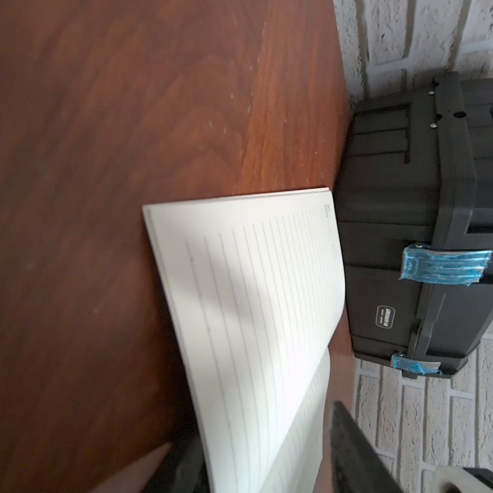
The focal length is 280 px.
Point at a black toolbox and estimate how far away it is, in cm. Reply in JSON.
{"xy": [455, 163], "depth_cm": 22.4}
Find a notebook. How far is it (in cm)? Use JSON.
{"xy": [247, 254], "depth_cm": 11.2}
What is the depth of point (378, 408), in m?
0.62
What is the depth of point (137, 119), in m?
0.07
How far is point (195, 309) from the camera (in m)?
0.08
